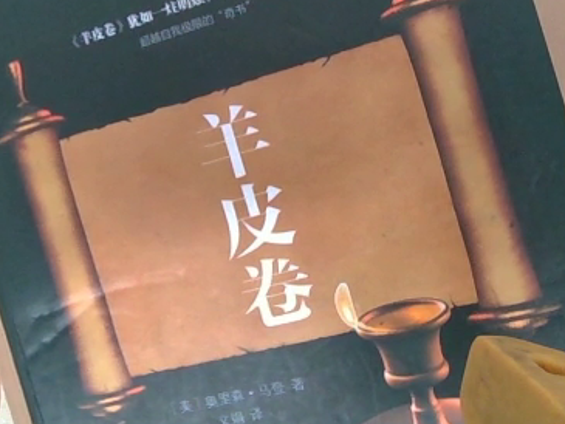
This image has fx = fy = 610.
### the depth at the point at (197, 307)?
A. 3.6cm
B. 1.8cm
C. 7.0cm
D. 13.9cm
D.

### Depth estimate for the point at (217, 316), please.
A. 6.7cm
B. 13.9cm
B.

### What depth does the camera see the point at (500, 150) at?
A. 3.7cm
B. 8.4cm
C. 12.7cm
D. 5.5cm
C.

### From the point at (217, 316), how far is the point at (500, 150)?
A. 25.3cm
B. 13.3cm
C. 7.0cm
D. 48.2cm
C.

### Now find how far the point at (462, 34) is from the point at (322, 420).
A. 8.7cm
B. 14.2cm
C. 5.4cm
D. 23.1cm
A.

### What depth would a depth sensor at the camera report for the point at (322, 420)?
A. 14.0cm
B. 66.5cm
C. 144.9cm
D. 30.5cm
A.

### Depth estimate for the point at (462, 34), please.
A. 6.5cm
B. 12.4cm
B.

